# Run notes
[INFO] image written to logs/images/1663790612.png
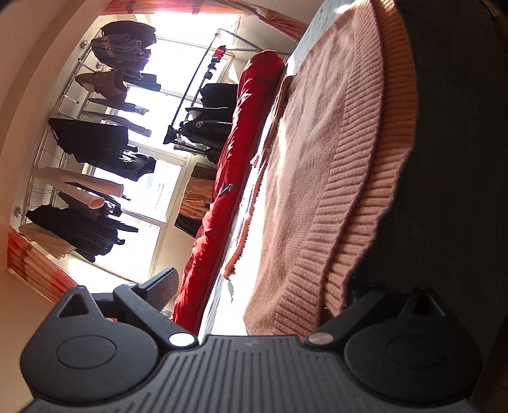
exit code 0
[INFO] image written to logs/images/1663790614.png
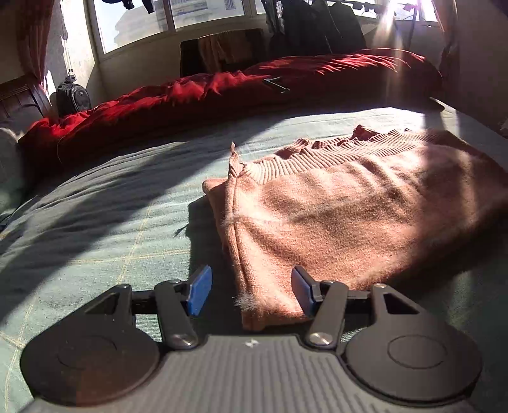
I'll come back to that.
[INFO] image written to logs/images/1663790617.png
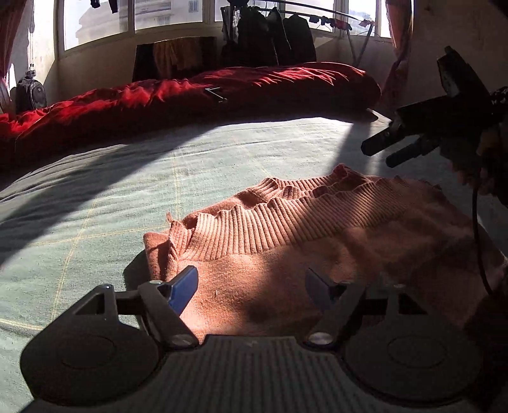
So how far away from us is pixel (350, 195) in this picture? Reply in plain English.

334 millimeters, roughly.

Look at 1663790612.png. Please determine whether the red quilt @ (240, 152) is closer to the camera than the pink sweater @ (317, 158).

Nope.

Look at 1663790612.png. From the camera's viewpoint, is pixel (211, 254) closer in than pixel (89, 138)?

Yep.

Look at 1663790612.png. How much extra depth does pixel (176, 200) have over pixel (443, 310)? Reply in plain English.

2586 millimeters more distance.

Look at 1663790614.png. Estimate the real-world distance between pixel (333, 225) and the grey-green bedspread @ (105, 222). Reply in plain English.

About 335 millimeters.

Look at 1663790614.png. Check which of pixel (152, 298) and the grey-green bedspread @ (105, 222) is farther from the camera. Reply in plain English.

It's the grey-green bedspread @ (105, 222).

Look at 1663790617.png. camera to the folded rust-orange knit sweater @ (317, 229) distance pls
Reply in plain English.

Roughly 263 millimeters from the viewpoint.

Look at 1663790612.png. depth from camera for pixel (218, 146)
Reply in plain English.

The depth is 1841 millimeters.

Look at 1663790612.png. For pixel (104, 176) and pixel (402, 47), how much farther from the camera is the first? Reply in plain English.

2139 millimeters, approximately.

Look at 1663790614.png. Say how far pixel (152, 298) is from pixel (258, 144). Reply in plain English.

They're about 422 millimeters apart.

